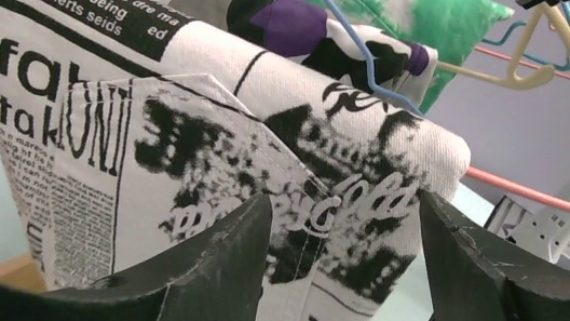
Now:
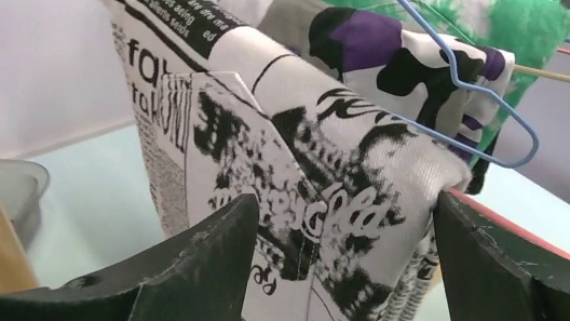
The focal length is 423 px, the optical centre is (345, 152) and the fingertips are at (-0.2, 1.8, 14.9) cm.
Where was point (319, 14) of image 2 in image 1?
out of view
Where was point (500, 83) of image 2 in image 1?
[424, 78]
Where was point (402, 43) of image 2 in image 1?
[327, 33]
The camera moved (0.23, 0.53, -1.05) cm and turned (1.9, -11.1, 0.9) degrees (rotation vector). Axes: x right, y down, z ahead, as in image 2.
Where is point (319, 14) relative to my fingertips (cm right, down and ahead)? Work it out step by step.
Same point in image 1: out of view, so can't triangulate
Estimated depth ≈ 33.5 cm
Right of the camera = (x − centre x) × depth ÷ focal length = (319 − 345) × 33.5 ÷ 423 = -2.1 cm
Down from the camera = (y − centre y) × depth ÷ focal length = (14 − 152) × 33.5 ÷ 423 = -10.9 cm
From the fingertips = (right, down, depth) − fingertips = (-2.1, -10.9, 33.5) − (-0.2, 1.8, 14.9) = (-1.9, -12.7, 18.6) cm
Would the fingertips close on that exact spot? no
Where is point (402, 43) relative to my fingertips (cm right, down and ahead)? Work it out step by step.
Same point in image 1: (327, 33)
Lens distortion: small
Without the rotation = (327, 33) rotated by (-1.9, 11.1, -0.9) degrees = (407, 47)
Disparity in x = 407 − 402 = 5 px, too small to triangulate
Estimated depth ≈ 30.2 cm
Right of the camera = (x − centre x) × depth ÷ focal length = (402 − 345) × 30.2 ÷ 423 = 4.1 cm
Down from the camera = (y − centre y) × depth ÷ focal length = (43 − 152) × 30.2 ÷ 423 = -7.8 cm
From the fingertips = (right, down, depth) − fingertips = (4.1, -7.8, 30.2) − (-0.2, 1.8, 14.9) = (4.3, -9.6, 15.3) cm
Would the fingertips close on that exact spot? no
